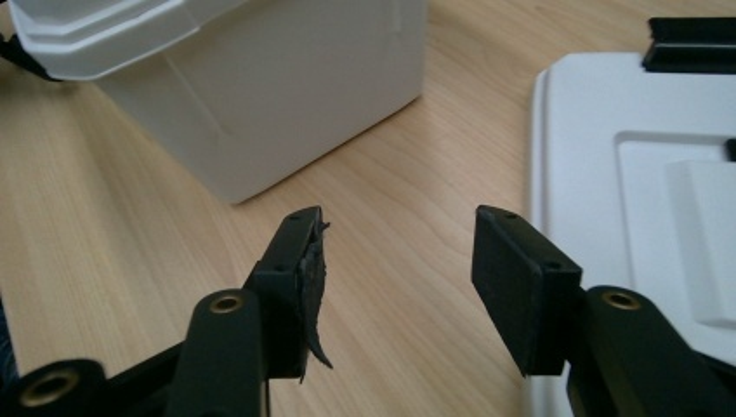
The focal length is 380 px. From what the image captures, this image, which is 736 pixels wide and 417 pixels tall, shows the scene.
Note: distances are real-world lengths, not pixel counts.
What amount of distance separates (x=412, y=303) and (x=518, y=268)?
125mm

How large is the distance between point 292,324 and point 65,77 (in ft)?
0.41

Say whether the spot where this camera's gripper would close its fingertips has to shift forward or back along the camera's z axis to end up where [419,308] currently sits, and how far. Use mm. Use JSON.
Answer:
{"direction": "forward", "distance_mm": 81}

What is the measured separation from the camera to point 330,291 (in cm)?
20.5

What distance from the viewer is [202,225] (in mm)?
237

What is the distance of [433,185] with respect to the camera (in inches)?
8.96

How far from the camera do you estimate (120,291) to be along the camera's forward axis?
0.22 m

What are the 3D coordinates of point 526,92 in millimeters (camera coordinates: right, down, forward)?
(107, -77, 251)

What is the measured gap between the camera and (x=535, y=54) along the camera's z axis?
0.27 metres

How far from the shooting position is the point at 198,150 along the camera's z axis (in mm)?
187

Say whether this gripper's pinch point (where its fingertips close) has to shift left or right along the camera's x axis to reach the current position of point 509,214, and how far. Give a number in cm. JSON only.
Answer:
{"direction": "right", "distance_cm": 2.6}

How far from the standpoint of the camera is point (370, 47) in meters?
0.20

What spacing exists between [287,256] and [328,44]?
0.14 meters

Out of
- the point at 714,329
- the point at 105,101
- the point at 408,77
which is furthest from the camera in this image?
the point at 105,101

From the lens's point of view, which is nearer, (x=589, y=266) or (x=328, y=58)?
(x=589, y=266)

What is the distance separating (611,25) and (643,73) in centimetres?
8.3

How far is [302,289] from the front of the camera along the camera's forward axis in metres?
0.07

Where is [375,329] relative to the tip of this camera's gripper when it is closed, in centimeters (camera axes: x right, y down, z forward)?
(-0.5, 5.5, 7.9)

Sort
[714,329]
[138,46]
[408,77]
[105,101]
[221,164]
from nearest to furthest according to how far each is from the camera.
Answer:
[138,46]
[714,329]
[221,164]
[408,77]
[105,101]

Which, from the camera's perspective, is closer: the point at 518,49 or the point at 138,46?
the point at 138,46

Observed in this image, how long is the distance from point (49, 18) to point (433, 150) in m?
0.19

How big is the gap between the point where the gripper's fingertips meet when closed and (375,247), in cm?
10.2

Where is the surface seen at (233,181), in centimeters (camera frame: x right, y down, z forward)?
(-7.7, -1.5, 21.6)

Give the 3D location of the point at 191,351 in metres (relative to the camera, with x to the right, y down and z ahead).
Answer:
(-0.026, 0.022, 0.057)

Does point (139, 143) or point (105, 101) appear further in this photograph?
point (105, 101)

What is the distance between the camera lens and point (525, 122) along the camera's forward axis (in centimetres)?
24.0

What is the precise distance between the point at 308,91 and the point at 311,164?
2.36 inches
